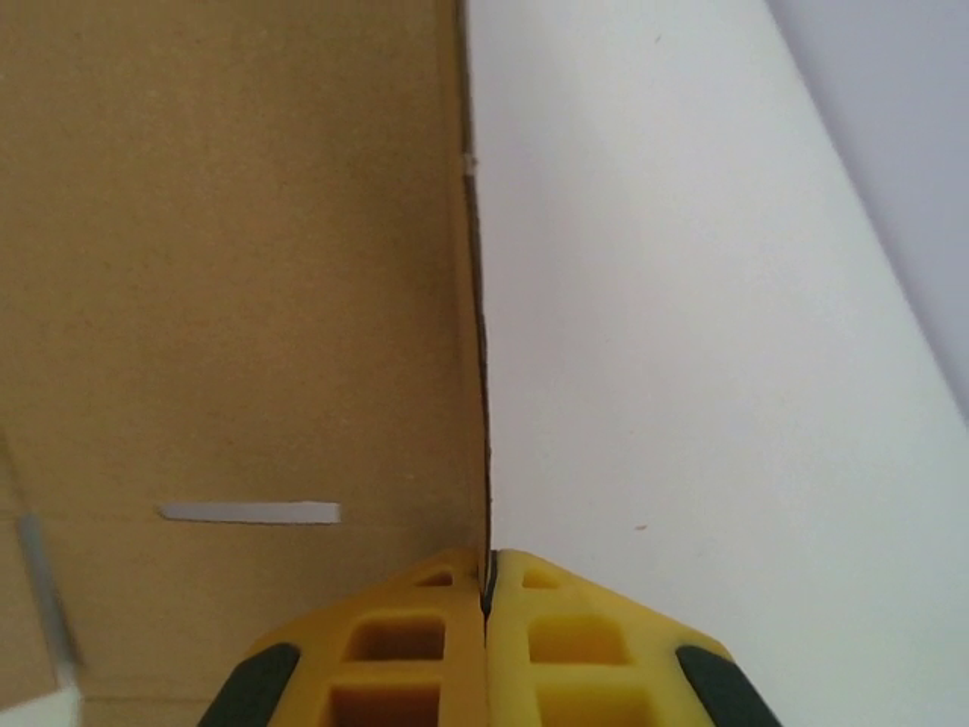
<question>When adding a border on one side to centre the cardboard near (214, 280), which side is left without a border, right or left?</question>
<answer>Right.</answer>
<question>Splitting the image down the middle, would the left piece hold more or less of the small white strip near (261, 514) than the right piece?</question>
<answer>More.</answer>
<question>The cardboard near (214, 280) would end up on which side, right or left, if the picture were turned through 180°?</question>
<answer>Right.</answer>
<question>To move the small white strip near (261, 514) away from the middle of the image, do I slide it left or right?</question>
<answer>Left.</answer>
